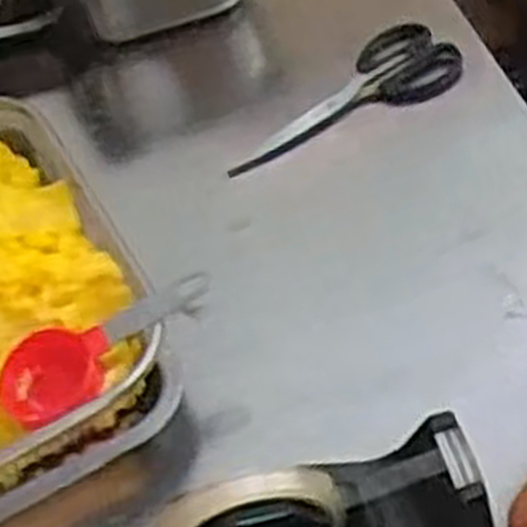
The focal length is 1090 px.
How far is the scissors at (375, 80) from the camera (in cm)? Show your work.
Opposite edges: (230, 168), (462, 75)
Real size across the line of sight ≈ 19.0 cm
Size in the image = √((462 - 230)² + (168 - 75)²) = 250 px
Distance = focal length · real size / size in the image = 1090 · 19.0 / 250 = 82.8 cm
